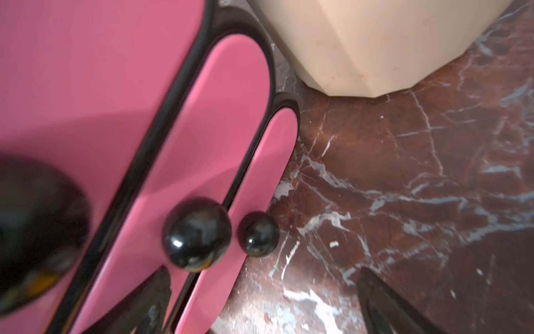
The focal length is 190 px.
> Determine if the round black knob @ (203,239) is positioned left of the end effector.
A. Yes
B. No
A. Yes
